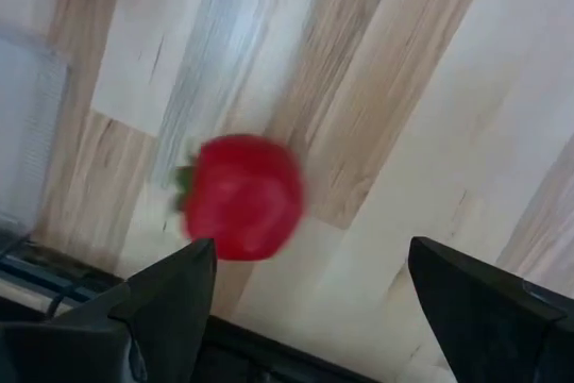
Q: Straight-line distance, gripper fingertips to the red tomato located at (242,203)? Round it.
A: ~6 cm
